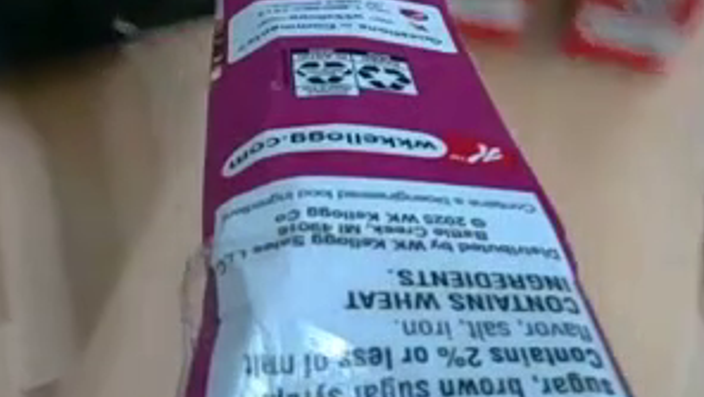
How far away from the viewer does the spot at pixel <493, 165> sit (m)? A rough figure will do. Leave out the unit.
0.09
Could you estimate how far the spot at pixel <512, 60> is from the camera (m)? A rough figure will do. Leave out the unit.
0.33
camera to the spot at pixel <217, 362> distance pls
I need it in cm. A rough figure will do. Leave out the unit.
7
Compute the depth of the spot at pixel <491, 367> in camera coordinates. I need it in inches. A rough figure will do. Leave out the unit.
3
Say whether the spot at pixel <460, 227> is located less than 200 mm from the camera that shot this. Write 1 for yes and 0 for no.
1
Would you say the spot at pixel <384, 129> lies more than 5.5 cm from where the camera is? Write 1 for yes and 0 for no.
1
